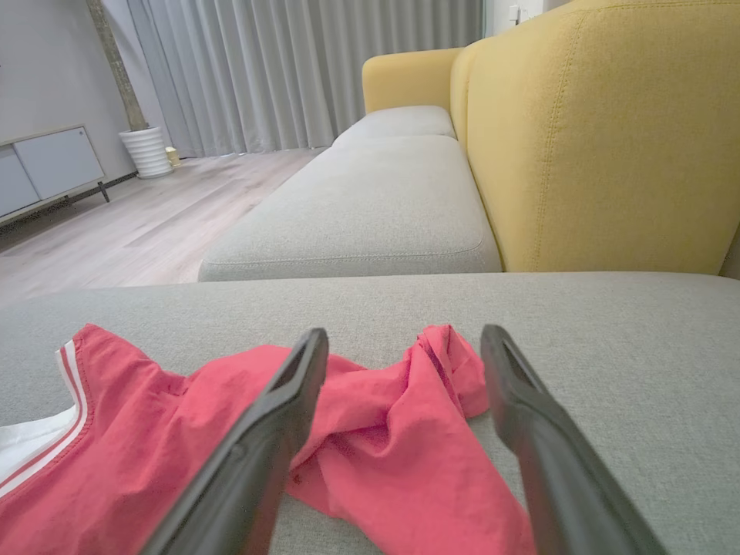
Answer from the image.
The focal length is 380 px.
the garment at column 383, row 455 depth value (inches): 8.0
depth reading for pixel column 31, row 53 (inches): 104.4
the garment at column 383, row 455–pixel column 601, row 426 distance (inches): 6.3
distance from pixel column 660, row 136 to pixel column 122, row 65 (inches): 151.4
pixel column 660, row 136 depth from viewpoint (inches): 17.8
pixel column 597, row 349 depth estimate (inches): 12.4
